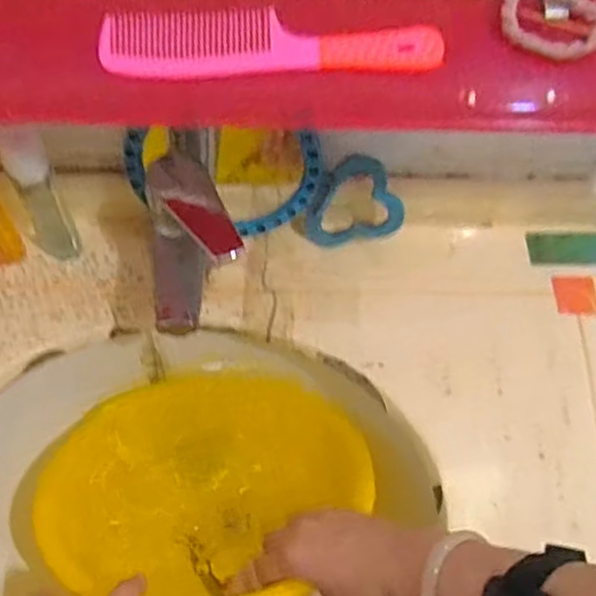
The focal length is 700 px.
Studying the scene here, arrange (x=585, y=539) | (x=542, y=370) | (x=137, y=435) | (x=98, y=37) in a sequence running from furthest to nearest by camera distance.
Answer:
(x=137, y=435) > (x=542, y=370) > (x=585, y=539) > (x=98, y=37)

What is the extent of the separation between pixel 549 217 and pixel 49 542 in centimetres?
51.1

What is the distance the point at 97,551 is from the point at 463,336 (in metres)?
0.381

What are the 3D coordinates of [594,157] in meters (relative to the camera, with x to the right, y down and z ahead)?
(0.244, -0.114, 0.637)

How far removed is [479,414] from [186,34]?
1.215 feet

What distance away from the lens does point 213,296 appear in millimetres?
624

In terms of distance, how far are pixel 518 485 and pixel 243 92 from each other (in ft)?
1.199

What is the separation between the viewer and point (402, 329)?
62.7cm

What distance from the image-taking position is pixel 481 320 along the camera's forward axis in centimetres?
63.5

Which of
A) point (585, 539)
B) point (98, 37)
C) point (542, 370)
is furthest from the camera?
point (542, 370)

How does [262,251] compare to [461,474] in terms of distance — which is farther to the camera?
[262,251]

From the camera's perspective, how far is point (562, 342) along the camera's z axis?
628 millimetres

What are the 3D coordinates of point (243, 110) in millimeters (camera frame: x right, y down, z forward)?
(-35, -114, 446)

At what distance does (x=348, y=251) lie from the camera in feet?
2.149

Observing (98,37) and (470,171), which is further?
(470,171)

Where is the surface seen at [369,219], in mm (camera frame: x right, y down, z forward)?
(62, -68, 654)

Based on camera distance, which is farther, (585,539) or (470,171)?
(470,171)

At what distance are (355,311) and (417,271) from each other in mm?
72

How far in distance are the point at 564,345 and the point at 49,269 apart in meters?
0.456

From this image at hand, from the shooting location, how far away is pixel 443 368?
1.995 feet

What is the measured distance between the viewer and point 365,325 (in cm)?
62.3

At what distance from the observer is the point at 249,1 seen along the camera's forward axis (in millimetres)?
446

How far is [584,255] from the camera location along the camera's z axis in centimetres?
66.4
